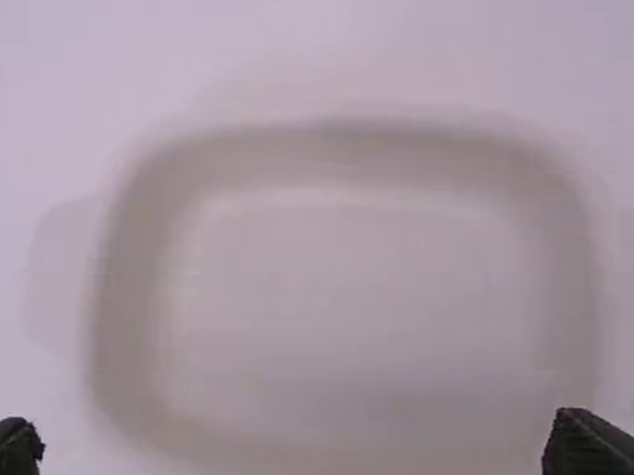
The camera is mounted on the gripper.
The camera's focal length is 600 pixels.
<question>Would you say the dish @ <336, 300> or the spot at <139, 42> is farther from the camera?</question>
<answer>the spot at <139, 42></answer>
<question>Q: distance between the spot at <200, 58> and the dish @ <336, 300>?</question>
<answer>approximately 0.142 m</answer>
<question>depth check: the spot at <454, 466> vs the spot at <200, 58>, which is farther</question>
<answer>the spot at <200, 58></answer>
<question>Distance between the spot at <139, 42> and the spot at <454, 466> please</question>
<answer>approximately 0.249 m</answer>
<question>camera to the spot at <437, 86> distance pls</question>
<answer>approximately 0.280 m</answer>
